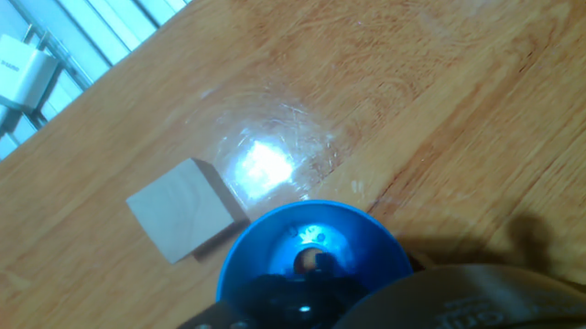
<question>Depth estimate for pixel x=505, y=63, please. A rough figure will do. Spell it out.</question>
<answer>Thirty centimetres.</answer>
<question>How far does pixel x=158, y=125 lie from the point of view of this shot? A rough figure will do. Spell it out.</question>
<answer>Thirty-one centimetres.</answer>
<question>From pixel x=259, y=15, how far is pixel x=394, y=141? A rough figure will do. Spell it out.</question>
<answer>Fourteen centimetres.</answer>
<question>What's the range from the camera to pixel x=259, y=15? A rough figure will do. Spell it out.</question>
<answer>Thirty-one centimetres.</answer>
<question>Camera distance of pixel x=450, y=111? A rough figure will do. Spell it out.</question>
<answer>Thirty centimetres.</answer>
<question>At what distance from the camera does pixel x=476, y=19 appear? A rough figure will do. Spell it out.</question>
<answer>Thirty-one centimetres.</answer>
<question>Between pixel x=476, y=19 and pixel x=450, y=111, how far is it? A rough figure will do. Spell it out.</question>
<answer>Seven centimetres.</answer>
